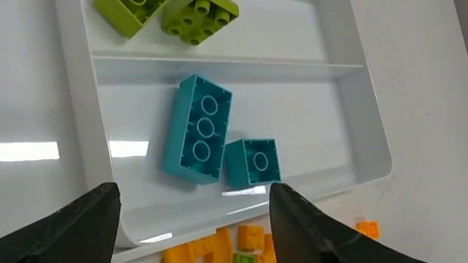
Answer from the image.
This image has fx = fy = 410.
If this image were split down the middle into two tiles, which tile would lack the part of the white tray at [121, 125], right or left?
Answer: Right
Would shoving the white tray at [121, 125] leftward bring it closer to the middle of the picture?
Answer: No
